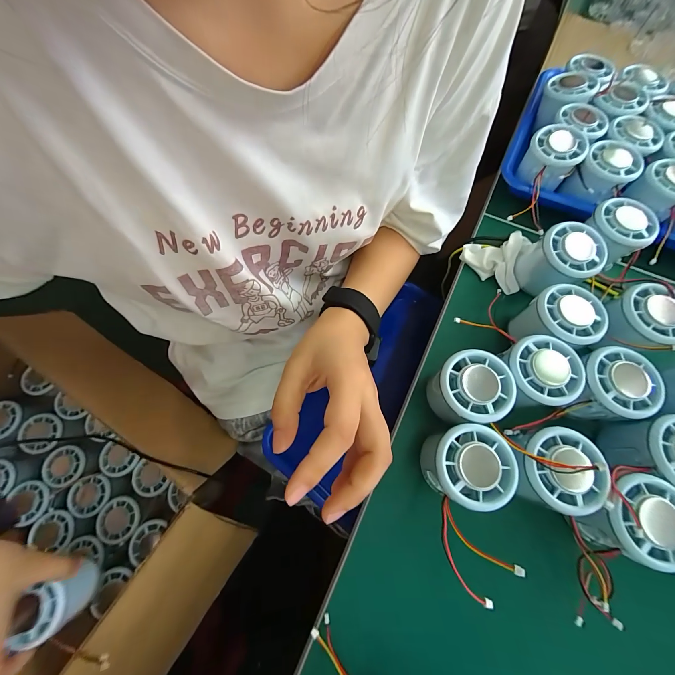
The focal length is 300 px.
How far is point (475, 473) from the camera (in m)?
0.21
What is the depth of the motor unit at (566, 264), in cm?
29.6
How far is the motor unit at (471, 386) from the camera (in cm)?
25.6
